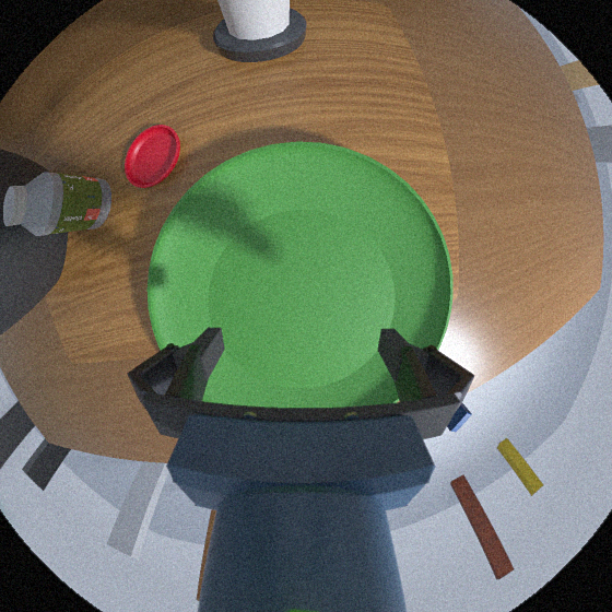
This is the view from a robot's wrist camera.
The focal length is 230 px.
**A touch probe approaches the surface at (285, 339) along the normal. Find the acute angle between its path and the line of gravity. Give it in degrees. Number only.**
0

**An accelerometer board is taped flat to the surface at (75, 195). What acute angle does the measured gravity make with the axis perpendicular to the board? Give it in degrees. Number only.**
90

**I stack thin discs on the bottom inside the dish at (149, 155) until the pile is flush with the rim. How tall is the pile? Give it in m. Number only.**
0.009

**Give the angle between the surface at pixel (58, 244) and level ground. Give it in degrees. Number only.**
70

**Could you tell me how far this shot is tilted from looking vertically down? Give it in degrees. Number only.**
19

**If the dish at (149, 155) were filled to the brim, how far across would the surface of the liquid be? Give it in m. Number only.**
0.057

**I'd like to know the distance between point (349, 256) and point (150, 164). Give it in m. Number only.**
0.202

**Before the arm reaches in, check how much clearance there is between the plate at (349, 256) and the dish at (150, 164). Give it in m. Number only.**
0.039

